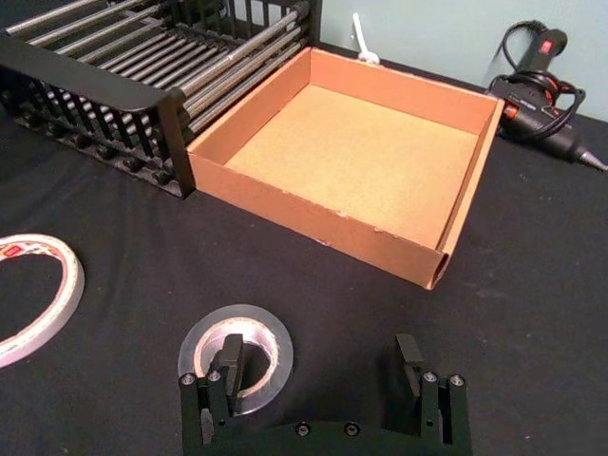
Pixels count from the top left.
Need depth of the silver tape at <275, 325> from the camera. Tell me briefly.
Roughly 21.6 cm from the viewpoint.

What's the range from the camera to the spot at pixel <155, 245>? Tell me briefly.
About 26.9 cm.

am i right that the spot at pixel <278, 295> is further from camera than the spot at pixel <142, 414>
Yes.

